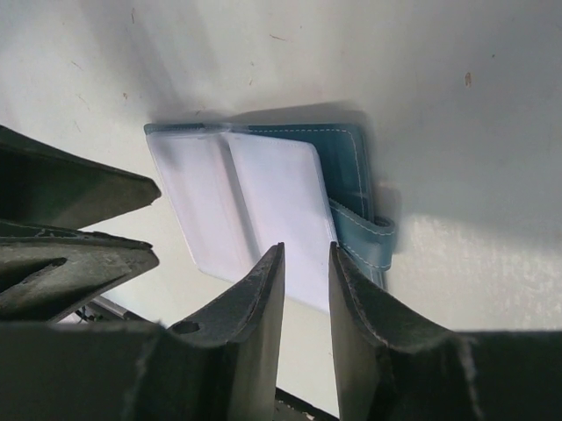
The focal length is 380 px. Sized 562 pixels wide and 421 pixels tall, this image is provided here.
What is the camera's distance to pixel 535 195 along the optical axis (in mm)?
113

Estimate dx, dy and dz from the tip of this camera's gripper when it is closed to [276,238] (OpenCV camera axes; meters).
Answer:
(-0.012, -0.003, 0.042)

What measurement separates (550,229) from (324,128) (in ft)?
0.288

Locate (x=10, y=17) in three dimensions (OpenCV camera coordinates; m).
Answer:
(-0.215, -0.155, 0.317)

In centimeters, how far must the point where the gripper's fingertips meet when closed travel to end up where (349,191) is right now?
3.2

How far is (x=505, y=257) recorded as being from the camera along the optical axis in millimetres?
129

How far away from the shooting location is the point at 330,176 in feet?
0.519

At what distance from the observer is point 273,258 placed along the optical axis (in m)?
0.124

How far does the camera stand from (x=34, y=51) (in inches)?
12.48

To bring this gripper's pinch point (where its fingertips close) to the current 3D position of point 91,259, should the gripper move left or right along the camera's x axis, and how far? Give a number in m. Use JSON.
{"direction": "left", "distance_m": 0.090}

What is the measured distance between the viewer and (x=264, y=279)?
0.344 feet

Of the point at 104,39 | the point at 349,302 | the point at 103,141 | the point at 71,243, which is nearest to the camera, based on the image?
the point at 349,302

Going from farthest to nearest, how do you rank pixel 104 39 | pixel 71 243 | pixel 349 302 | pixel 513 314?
pixel 104 39 > pixel 71 243 > pixel 513 314 > pixel 349 302

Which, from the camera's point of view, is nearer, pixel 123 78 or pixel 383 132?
pixel 383 132

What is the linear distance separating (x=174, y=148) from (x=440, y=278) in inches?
6.06

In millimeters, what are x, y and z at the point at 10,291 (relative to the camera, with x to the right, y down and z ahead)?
(-108, 32, 158)

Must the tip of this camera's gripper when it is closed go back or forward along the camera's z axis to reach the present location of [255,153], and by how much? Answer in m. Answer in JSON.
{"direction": "forward", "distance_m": 0.023}

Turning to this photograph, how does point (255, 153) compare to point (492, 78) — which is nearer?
point (492, 78)

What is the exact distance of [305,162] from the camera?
151 mm

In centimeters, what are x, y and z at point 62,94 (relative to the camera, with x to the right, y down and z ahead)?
(-17.7, -9.5, 32.0)

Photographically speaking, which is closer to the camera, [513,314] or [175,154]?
[513,314]

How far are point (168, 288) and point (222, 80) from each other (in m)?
0.246

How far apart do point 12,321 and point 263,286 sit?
134 mm

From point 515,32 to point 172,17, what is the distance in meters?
0.154

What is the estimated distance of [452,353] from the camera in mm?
32

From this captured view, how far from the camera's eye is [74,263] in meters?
0.164

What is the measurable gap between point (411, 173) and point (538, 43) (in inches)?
2.25
